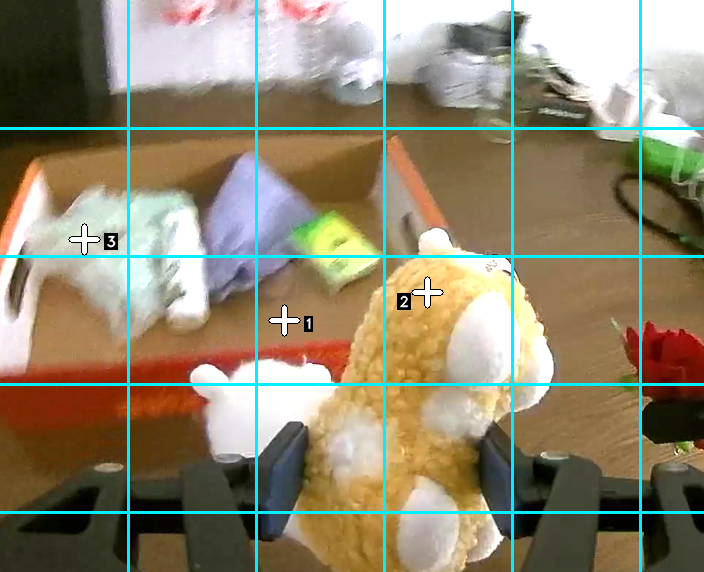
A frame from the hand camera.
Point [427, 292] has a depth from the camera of 141 millimeters.
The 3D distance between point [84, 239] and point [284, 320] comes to 174 millimeters.
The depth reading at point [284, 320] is 421 millimeters.
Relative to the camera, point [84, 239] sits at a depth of 393 millimeters.
